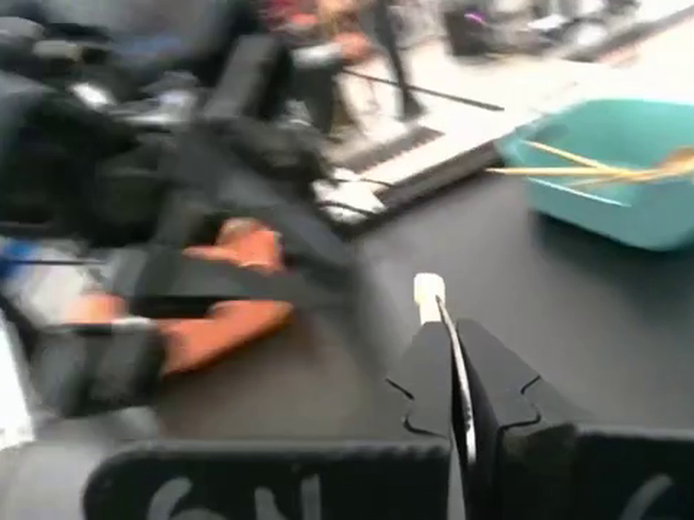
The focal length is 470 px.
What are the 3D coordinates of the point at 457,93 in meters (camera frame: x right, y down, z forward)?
(0.968, -1.455, 4.010)

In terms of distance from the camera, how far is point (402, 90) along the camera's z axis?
3.829 m

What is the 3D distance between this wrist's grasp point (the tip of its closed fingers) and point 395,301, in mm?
378

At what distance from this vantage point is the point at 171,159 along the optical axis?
0.199m

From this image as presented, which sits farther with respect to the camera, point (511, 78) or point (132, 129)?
point (511, 78)

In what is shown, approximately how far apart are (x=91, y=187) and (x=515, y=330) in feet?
1.053

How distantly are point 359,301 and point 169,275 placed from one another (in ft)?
1.072

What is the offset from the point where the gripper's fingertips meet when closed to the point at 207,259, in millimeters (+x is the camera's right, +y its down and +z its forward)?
(-77, -19, 87)

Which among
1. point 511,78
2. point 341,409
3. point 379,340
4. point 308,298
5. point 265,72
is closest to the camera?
point 308,298

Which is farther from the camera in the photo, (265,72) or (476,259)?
(476,259)

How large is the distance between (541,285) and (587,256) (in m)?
0.058

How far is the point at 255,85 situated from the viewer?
217 millimetres

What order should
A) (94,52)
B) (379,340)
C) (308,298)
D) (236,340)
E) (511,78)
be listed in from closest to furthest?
(308,298) < (94,52) < (379,340) < (236,340) < (511,78)

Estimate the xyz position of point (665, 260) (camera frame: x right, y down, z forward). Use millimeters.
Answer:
(281, 1, 384)

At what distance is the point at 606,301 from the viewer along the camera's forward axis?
373 millimetres

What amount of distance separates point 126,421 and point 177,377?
60mm

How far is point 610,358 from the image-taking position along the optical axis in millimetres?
324

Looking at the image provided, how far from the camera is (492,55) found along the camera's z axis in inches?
182.60

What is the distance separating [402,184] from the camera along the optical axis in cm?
67.6

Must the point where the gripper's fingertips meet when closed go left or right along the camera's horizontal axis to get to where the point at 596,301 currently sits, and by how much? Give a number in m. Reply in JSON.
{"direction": "right", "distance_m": 0.189}

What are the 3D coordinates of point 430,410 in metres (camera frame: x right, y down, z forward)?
(0.012, 0.021, 0.065)

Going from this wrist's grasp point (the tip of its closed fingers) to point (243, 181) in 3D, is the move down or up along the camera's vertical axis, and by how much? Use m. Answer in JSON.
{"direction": "up", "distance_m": 0.052}

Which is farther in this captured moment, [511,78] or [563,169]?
[511,78]

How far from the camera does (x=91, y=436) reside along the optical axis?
0.481 m

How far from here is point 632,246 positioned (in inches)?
16.40

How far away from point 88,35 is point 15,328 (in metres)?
0.444

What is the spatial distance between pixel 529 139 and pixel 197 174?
419mm
